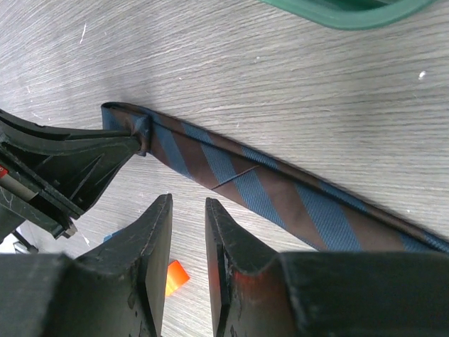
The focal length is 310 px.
Toward the fabric at (338, 223) in the image: is the green divided tray at (344, 13) moved up or down?
down

The fabric at (338, 223) is where the green divided tray at (344, 13) needs to go. Does it have to move closer to the camera or farther from the camera?
farther

Horizontally, is the fabric at (338, 223) to the left or right of the gripper in the frame?
right

Sideways direction to move the gripper away from the green divided tray at (344, 13)?
left

